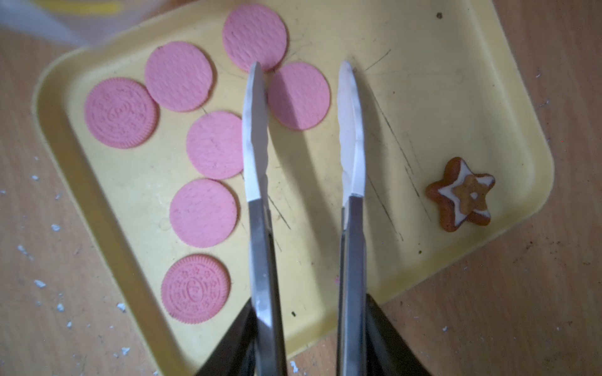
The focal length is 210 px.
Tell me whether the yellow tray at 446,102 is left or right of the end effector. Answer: right
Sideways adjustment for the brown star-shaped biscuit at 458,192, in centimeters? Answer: right by 10.7cm
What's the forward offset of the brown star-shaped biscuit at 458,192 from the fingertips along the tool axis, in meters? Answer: about 0.069m
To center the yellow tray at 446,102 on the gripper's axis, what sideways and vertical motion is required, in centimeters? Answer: right by 10.7cm, then up by 6.9cm
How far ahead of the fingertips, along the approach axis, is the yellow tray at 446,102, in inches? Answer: about 4.3in
